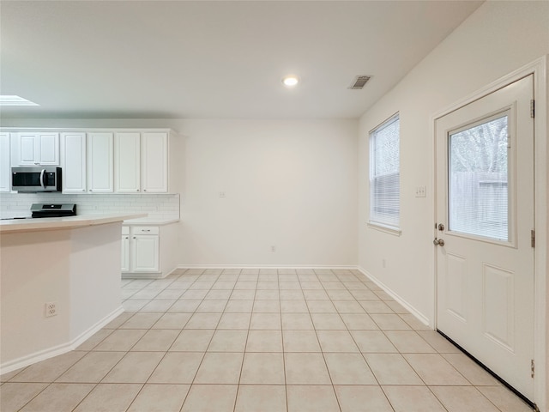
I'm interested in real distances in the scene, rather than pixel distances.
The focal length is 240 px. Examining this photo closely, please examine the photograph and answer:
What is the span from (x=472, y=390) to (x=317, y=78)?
3170 mm

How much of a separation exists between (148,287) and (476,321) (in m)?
3.86

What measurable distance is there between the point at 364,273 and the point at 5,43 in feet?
17.3

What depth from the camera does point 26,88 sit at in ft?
10.5

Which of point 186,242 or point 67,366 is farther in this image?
point 186,242

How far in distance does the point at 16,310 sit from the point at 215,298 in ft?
6.00

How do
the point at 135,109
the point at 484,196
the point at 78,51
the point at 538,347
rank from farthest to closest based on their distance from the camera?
1. the point at 135,109
2. the point at 78,51
3. the point at 484,196
4. the point at 538,347

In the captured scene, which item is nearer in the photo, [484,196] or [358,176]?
[484,196]

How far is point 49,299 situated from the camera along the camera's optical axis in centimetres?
195

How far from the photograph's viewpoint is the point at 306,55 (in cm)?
245

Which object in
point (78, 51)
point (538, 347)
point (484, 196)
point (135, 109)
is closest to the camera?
point (538, 347)

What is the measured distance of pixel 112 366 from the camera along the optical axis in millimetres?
1847

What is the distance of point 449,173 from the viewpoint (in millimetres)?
2195

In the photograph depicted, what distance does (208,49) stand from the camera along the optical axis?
7.77 ft

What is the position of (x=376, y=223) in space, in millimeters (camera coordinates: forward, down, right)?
(3758, 275, 1587)

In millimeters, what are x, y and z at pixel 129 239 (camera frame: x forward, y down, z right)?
(3863, 544, -2321)

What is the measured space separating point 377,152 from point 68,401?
433 centimetres

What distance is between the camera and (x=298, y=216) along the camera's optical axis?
451 cm

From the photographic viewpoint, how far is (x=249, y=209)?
451 centimetres

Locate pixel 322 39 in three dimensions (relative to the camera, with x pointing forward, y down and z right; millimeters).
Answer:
(2217, -1529, 439)

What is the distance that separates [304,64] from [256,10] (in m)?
0.86

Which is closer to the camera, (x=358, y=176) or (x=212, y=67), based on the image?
(x=212, y=67)

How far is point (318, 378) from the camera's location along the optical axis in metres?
1.71
